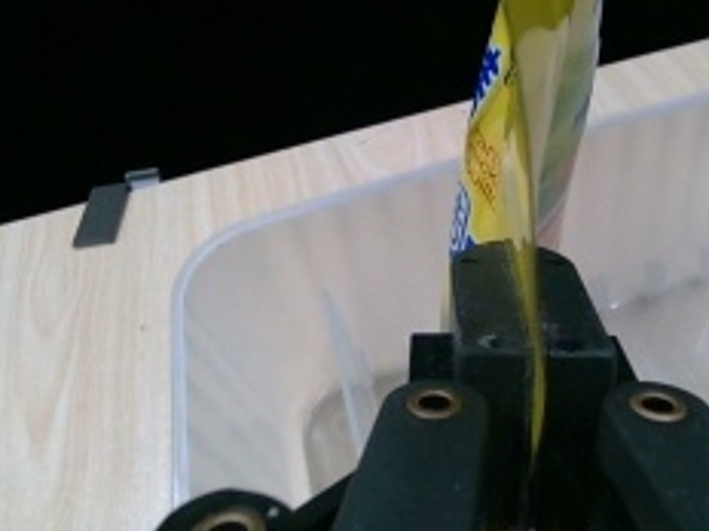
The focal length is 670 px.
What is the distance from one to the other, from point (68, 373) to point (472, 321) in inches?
10.38

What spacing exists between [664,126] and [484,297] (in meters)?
0.16

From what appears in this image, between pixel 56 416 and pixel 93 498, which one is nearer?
pixel 93 498

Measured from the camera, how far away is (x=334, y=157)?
0.37 m

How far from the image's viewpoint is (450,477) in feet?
0.20

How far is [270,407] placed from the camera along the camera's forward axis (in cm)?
24.6

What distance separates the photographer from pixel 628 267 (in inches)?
10.23

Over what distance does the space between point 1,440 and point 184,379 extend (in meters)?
0.15

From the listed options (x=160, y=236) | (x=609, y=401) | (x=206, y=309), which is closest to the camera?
(x=609, y=401)

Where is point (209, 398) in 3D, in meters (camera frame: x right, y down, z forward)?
(-0.040, 0.037, 0.192)

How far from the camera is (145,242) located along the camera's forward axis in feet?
1.16

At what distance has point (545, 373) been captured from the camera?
76 mm

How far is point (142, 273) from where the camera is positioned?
339 millimetres

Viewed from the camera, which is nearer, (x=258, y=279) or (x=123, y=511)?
(x=258, y=279)

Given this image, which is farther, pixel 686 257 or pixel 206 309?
pixel 686 257

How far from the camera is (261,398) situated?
240 mm

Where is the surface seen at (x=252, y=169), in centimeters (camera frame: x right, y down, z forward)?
(-5.5, -5.3, 37.6)

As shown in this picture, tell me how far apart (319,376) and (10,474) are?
127mm

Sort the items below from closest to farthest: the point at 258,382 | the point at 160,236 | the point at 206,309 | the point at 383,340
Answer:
1. the point at 206,309
2. the point at 258,382
3. the point at 383,340
4. the point at 160,236

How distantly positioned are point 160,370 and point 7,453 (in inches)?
2.54

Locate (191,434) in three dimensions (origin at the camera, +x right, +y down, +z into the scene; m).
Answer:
(-0.039, 0.041, 0.169)

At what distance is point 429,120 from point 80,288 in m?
0.20

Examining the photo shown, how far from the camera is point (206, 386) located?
0.19 metres
